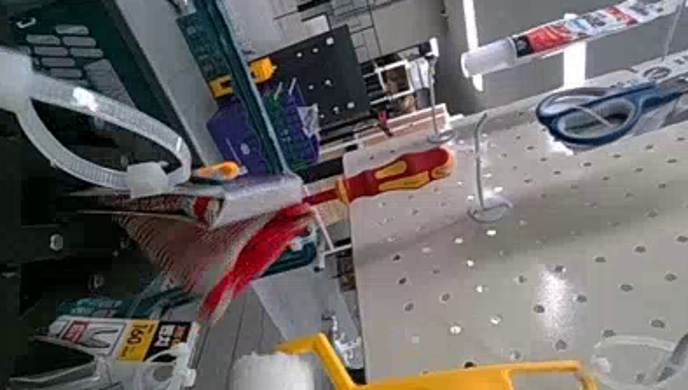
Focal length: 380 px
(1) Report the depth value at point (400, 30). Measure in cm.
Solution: I'd estimate 535.2 centimetres.
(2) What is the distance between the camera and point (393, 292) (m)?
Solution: About 0.308 metres from the camera.
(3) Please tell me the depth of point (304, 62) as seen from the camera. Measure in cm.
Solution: Around 304.4 centimetres.
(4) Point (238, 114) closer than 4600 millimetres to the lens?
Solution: yes
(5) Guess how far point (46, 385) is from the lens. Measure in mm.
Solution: Maybe 184 millimetres.
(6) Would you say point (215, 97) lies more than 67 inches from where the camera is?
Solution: yes
